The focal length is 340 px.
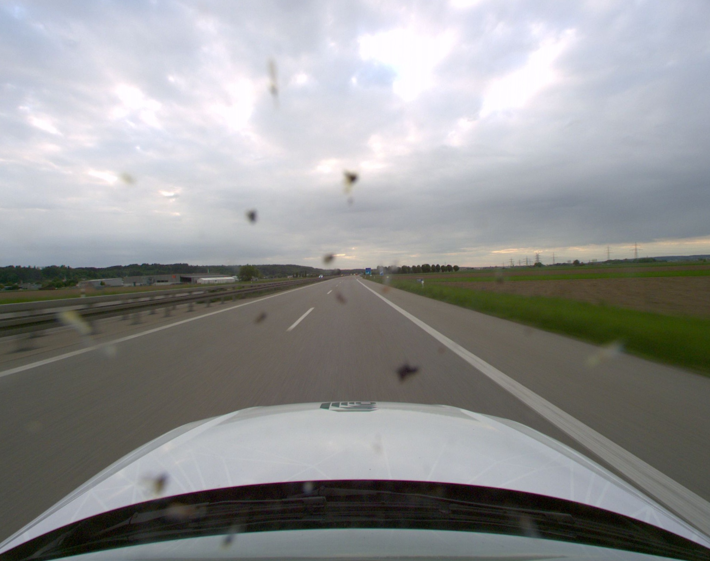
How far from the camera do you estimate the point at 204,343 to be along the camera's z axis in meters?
7.52

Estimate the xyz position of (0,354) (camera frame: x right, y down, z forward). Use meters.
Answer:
(-7.34, 1.51, 6.85)

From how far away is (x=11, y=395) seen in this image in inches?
166

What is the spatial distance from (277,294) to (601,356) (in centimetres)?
2209

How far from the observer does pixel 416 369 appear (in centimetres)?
545

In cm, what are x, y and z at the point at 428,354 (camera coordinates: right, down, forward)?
(134, 134, 638)

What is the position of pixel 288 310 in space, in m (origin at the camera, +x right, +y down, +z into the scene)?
(-2.84, 1.23, 14.42)

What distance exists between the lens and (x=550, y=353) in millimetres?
6464

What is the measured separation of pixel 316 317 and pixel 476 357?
22.1 feet

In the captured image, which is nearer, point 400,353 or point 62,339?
point 400,353

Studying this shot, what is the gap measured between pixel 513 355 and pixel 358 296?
1672cm

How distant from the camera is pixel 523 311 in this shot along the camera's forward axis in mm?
11313

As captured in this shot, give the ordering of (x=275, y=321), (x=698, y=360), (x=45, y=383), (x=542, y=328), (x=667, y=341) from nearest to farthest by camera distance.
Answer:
(x=45, y=383) < (x=698, y=360) < (x=667, y=341) < (x=542, y=328) < (x=275, y=321)

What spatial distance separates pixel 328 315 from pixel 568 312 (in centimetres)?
733

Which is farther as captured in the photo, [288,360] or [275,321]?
[275,321]

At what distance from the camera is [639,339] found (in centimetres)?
694

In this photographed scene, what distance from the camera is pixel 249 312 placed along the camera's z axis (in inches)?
537

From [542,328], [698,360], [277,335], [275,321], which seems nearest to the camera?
[698,360]

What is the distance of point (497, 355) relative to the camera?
627 centimetres

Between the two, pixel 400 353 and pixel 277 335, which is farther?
pixel 277 335

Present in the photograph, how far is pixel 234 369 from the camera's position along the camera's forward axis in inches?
211

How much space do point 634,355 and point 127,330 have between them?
38.7 ft

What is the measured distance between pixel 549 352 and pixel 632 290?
120 ft
